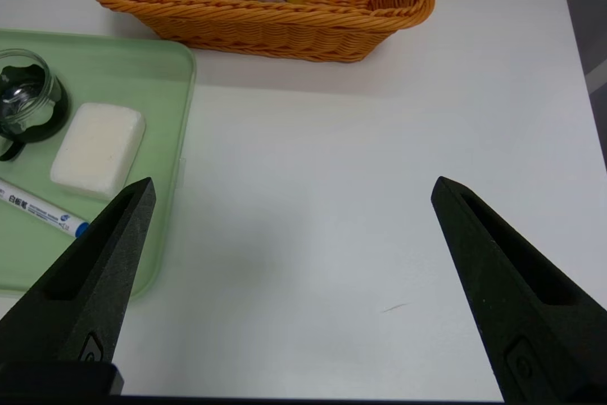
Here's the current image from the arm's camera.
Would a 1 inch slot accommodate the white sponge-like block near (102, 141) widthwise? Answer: no
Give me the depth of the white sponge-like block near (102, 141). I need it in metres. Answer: 0.322 metres
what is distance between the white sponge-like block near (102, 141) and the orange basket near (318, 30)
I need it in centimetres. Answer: 21.5 centimetres
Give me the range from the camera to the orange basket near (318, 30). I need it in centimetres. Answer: 32.0 centimetres
